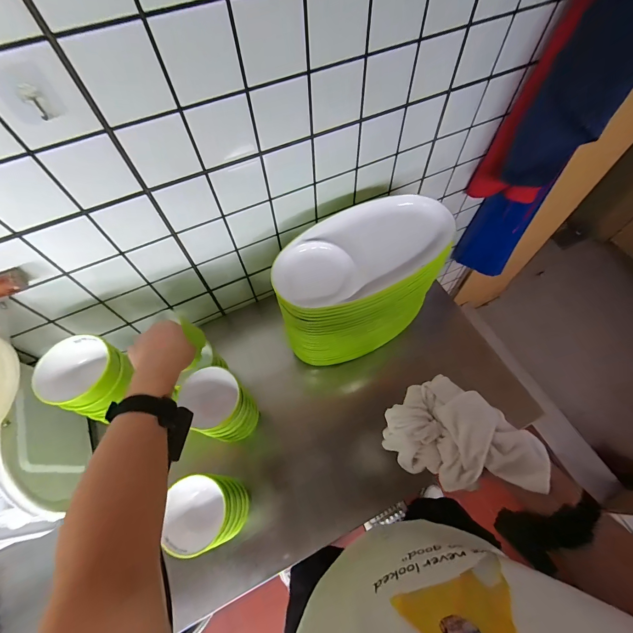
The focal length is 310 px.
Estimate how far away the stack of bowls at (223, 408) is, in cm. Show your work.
Opposite edges: (177, 404), (256, 404)
Physical span ≈ 15.3 cm
Span in pixels = 256 − 177 = 79 px
Distance from the camera = focal length × physical span / span in pixels = 310 × 15.3 / 79 = 60.0 cm
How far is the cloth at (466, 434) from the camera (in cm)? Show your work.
Opposite edges: (386, 410), (548, 494)
Physical span ≈ 25.1 cm
Span in pixels = √((548 − 386)² + (494 − 410)²) = 182 px
Distance from the camera = focal length × physical span / span in pixels = 310 × 25.1 / 182 = 42.8 cm
